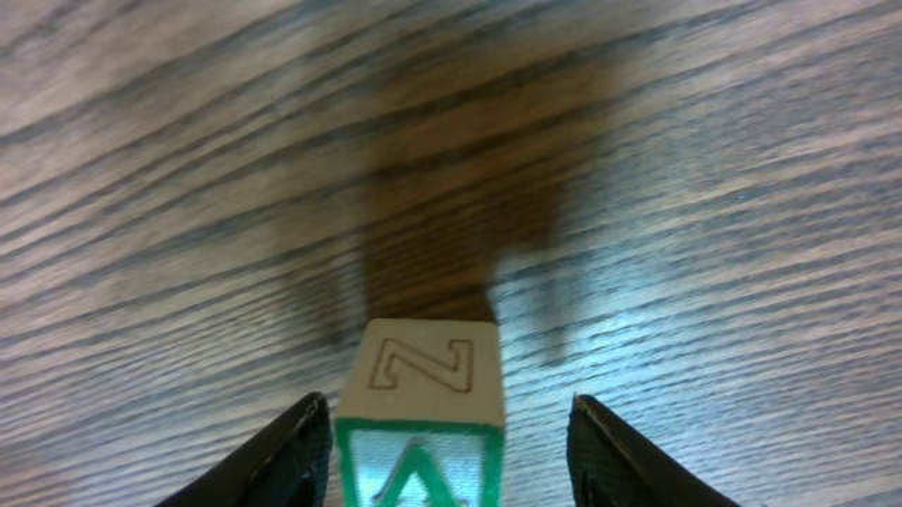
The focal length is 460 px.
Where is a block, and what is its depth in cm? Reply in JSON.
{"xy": [420, 406], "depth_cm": 7.8}
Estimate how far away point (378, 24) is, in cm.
7.9
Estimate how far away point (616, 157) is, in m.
0.086
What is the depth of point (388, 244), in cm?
9.6
